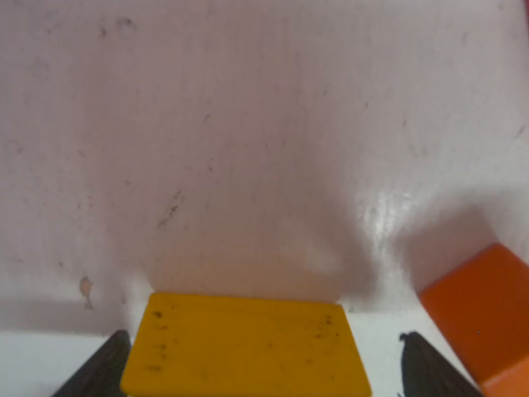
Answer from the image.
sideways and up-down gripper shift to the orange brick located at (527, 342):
63 mm right / 18 mm up
